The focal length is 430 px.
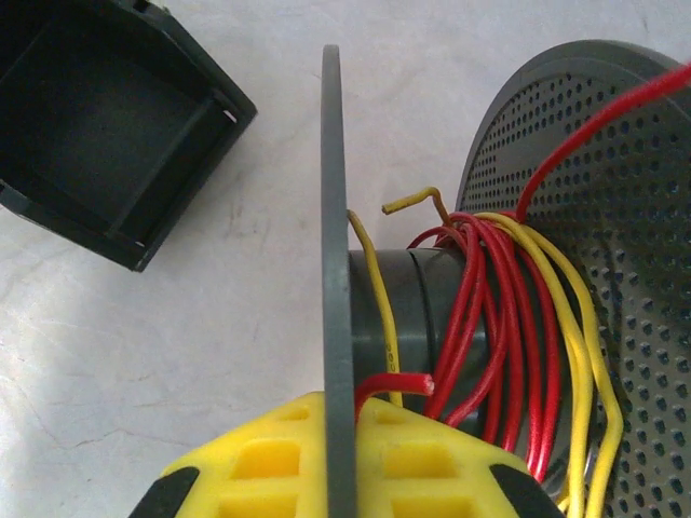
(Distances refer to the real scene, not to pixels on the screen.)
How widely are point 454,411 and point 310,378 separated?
0.516ft

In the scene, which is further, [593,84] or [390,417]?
[593,84]

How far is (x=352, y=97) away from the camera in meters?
0.285

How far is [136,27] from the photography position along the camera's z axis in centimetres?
22.2

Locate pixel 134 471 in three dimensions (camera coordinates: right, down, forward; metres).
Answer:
(-0.124, 0.127, 0.253)

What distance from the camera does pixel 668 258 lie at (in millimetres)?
87

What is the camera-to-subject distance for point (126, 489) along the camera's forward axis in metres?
0.252

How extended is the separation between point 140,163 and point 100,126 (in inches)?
1.54

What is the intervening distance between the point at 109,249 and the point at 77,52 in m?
0.162

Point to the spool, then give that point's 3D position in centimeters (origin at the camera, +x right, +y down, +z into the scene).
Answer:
(332, 194), at (-0.1, -1.0, 6.2)

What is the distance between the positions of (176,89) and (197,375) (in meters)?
0.187

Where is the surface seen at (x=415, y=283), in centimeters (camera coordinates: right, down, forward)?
(2.3, 0.7, 13.1)

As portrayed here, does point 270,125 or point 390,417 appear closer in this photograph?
point 390,417

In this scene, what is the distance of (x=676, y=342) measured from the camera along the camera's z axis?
0.283 feet

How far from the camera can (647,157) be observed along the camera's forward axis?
90 millimetres

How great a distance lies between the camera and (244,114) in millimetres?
249

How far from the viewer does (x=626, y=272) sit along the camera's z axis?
0.322 ft

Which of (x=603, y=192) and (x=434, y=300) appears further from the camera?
(x=434, y=300)
